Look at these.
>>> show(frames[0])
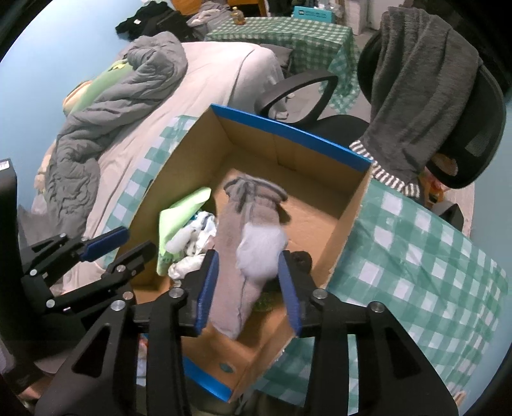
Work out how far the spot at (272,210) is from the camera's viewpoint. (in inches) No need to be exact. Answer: 10
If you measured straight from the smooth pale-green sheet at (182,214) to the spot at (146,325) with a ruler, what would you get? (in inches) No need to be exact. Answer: 8
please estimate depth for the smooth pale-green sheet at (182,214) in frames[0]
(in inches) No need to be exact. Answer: 10
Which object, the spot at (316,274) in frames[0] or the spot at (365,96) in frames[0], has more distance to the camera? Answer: spot at (365,96) in frames[0]
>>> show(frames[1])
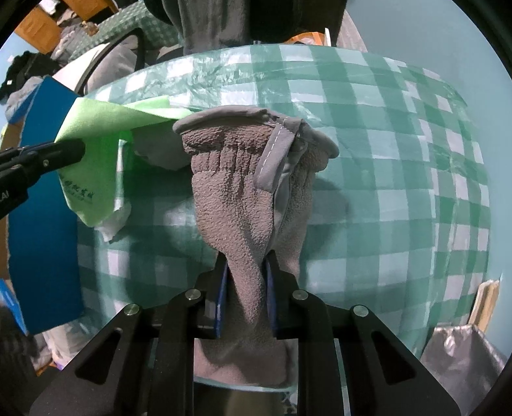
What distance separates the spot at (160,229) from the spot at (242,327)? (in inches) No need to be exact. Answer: 5
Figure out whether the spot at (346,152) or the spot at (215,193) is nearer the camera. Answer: spot at (215,193)
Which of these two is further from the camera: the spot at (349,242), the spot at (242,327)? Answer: spot at (349,242)
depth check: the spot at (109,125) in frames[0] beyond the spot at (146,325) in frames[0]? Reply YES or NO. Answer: YES
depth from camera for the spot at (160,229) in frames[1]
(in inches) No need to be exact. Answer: 7
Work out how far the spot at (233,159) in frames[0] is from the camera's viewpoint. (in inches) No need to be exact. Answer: 13
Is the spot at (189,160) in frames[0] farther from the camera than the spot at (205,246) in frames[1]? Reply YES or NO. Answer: YES
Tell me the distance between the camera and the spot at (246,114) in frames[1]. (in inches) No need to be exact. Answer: 3
